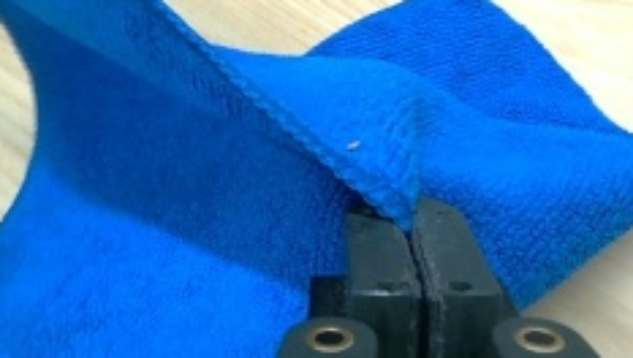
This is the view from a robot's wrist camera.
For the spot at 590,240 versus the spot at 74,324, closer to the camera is the spot at 590,240.
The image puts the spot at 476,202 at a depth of 4.8in.
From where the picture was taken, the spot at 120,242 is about 6.6in away.
